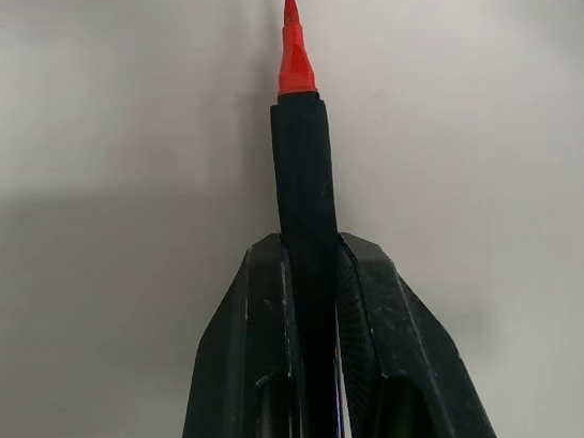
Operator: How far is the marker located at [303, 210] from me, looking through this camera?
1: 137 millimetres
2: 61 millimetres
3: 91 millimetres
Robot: 3: 91 millimetres
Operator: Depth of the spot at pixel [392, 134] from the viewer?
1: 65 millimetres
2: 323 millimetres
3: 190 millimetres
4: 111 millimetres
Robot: 4: 111 millimetres
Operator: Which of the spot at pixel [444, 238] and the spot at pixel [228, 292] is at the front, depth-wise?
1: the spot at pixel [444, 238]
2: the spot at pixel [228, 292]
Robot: 2: the spot at pixel [228, 292]
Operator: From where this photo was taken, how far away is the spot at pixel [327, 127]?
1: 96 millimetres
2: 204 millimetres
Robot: 1: 96 millimetres
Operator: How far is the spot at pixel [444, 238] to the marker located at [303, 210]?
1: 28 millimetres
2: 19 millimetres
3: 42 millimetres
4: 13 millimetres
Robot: 3: 42 millimetres
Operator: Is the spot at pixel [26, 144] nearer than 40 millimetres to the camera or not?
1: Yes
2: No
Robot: 2: No
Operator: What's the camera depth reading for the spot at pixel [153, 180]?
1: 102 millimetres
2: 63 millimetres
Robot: 1: 102 millimetres
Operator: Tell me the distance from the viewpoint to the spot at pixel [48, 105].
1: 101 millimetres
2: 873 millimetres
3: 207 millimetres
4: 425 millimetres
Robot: 1: 101 millimetres
